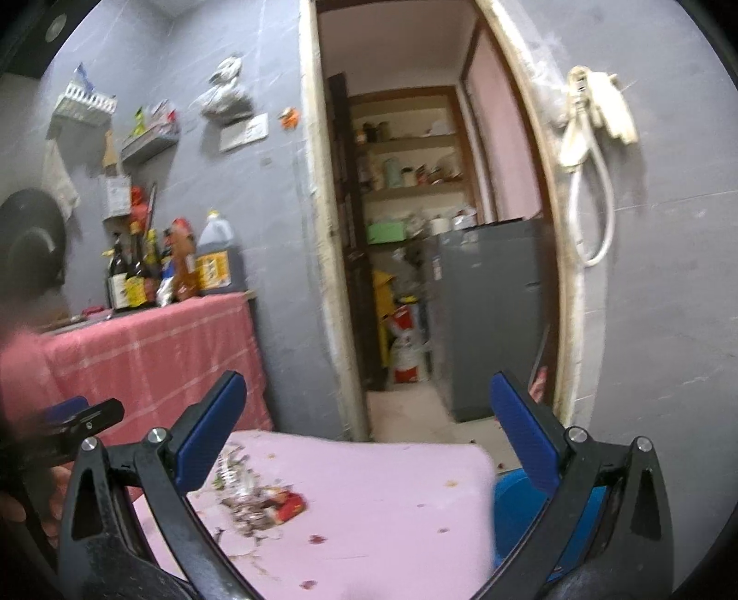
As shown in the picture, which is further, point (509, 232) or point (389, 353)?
point (389, 353)

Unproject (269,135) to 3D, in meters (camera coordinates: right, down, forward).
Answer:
(-0.284, -0.474, 0.725)

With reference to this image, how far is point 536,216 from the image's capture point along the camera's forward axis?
1045 millimetres

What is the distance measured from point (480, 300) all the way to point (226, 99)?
1.167m

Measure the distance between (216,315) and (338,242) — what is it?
38.6cm

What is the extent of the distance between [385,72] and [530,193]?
1.482 m

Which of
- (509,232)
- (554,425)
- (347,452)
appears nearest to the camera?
(554,425)

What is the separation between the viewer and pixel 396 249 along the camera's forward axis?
1.767 meters

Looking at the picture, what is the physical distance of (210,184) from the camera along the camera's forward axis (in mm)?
766

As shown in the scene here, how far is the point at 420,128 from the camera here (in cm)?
190.2

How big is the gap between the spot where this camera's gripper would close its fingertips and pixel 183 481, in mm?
92

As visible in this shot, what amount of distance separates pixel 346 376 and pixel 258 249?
1.463 feet

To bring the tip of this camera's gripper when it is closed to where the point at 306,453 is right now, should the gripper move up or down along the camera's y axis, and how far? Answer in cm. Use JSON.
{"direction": "down", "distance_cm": 21.6}

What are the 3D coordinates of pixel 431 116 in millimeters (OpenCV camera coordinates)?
(543, -1402, 1885)

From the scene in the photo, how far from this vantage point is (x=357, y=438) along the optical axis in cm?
82.6

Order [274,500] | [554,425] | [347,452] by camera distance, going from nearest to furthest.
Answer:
[554,425] → [274,500] → [347,452]

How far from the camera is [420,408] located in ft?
4.431

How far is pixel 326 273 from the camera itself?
76.5 centimetres

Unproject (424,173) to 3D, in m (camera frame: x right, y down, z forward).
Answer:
(0.446, -0.874, 1.908)

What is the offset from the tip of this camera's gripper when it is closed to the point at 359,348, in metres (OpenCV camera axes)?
(-0.015, 0.142, 0.769)

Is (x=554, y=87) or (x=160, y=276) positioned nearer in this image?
(x=554, y=87)

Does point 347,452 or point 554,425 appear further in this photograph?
point 347,452

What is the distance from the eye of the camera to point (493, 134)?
1.400 meters

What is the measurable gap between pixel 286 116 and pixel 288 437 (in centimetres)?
82.0

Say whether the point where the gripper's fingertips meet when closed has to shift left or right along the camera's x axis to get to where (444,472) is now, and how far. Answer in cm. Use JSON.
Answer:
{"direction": "right", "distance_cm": 10.2}

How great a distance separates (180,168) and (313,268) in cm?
63.4

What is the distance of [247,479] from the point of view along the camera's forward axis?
28.8 centimetres
